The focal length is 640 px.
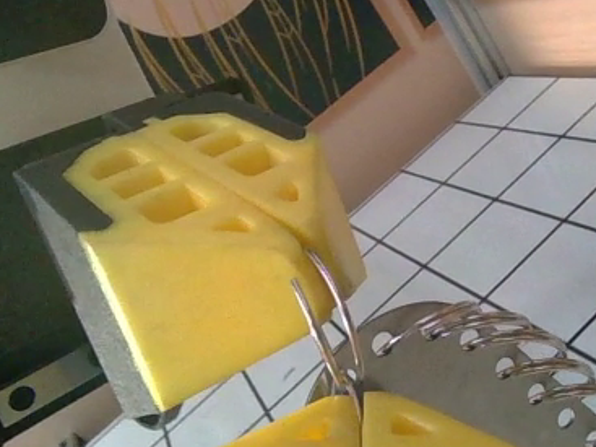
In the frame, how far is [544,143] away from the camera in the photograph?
0.653 m

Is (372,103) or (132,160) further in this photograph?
(372,103)

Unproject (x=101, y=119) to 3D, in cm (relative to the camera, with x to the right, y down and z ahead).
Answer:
(-4.7, -2.5, 15.7)

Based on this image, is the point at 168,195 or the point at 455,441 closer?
the point at 455,441

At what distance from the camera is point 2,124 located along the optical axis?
0.500ft

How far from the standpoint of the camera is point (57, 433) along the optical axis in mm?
811

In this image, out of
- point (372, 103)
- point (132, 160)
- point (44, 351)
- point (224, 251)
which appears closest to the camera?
point (224, 251)

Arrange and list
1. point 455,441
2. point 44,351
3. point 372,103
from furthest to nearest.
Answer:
point 372,103
point 44,351
point 455,441

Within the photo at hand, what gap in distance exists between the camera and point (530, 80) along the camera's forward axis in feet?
2.587

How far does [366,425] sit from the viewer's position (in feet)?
0.263

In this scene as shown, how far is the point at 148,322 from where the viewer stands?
0.109 m

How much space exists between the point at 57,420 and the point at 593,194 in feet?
2.173

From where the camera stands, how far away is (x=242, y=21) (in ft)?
2.552

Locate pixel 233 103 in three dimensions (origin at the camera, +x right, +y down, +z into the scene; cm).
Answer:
(-1.5, -2.8, 14.9)

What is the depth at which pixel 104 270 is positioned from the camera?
0.352ft

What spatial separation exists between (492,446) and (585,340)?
1.315 feet

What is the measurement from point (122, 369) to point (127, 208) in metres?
0.033

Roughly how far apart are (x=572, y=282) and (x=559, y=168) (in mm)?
164

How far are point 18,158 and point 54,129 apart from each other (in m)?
0.015

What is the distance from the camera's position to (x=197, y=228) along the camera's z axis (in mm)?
106

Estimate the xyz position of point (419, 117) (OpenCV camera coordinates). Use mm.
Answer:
(168, -145, 869)

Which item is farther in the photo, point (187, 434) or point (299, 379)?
point (187, 434)

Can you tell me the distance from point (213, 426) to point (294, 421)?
58.6cm
